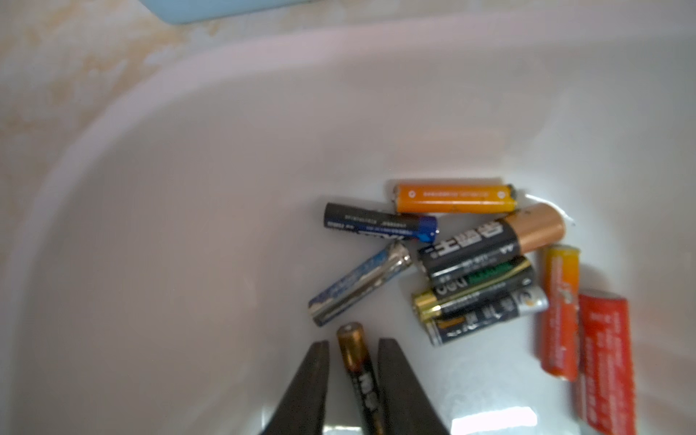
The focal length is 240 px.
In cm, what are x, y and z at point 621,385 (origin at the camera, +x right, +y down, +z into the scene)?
(9.0, 5.4, 8.1)

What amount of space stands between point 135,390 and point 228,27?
158 mm

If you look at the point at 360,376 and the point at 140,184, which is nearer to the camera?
the point at 360,376

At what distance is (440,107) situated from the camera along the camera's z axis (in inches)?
4.03

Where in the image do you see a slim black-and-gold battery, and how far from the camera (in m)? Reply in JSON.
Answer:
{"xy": [357, 361], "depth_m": 0.093}

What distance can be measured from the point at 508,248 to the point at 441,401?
6.2 centimetres

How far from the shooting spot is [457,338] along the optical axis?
9.2 centimetres

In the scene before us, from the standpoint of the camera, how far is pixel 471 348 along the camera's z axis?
0.316ft

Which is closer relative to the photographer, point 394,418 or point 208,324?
point 394,418

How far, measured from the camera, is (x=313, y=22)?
4.29 inches

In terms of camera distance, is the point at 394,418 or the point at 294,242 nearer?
the point at 394,418

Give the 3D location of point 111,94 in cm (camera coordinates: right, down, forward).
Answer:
(-11.4, -5.3, 11.6)

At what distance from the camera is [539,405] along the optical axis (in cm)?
9.4

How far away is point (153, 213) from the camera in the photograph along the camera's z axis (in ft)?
0.364

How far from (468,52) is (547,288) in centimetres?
9.4

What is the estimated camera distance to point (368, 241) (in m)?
0.101

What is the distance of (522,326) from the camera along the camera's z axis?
0.312 feet
